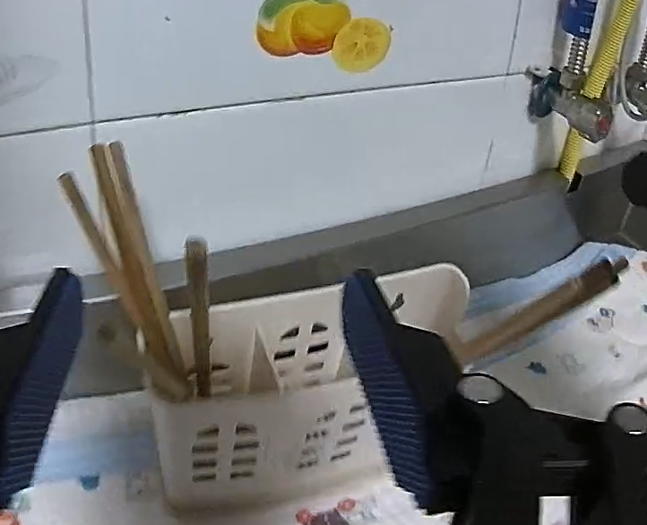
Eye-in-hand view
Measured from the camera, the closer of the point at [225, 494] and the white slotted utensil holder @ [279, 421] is the white slotted utensil holder @ [279, 421].
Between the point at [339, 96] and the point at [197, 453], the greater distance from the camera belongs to the point at [339, 96].
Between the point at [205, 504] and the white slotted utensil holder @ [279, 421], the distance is 0.108 m.
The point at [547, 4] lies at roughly 0.409 m from the camera.
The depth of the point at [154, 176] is 0.327 m.
